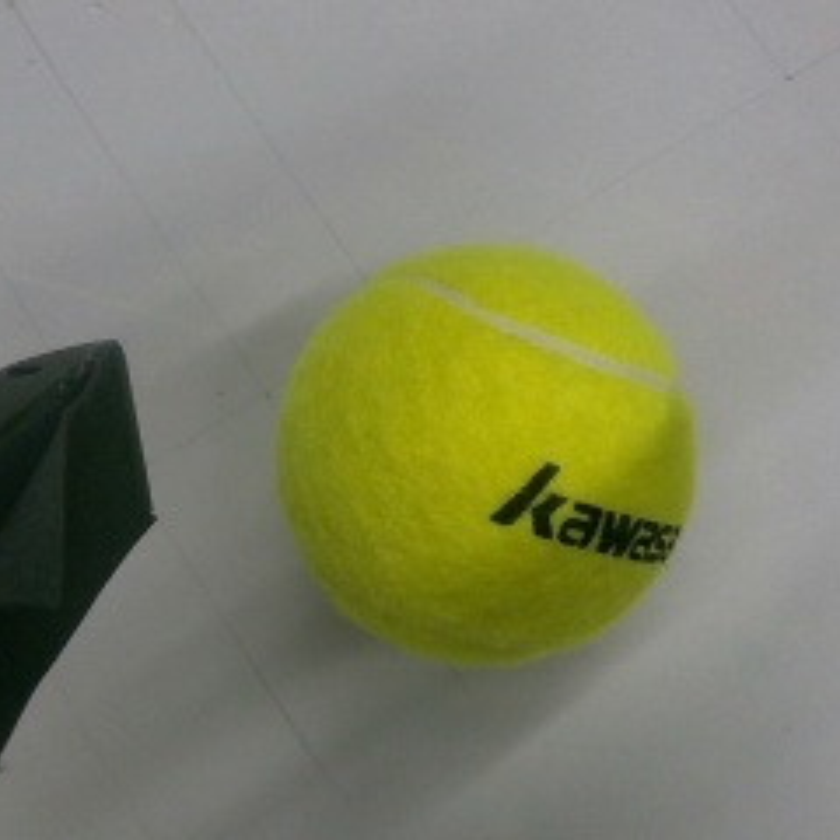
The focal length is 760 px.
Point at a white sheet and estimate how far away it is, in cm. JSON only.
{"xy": [817, 159], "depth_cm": 18.9}
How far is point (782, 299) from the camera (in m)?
0.179
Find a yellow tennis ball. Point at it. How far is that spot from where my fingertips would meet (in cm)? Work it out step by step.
Where the fingertips would meet: at (509, 387), depth ~ 10.8 cm
Yellow tennis ball: at (488, 456), depth ~ 9.4 cm
Ahead = object depth - fingertip depth = 9.4 - 10.8 = -1.4 cm
Right of the fingertips ~ -0.3 cm
Down from the fingertips ~ 0.9 cm
Total distance = sqrt(ahead**2 + right**2 + down**2) = sqrt((-1.4)**2 + (-0.3)**2 + 0.9**2) = 1.7 cm
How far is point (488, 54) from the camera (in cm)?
17.9
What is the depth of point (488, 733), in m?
0.148
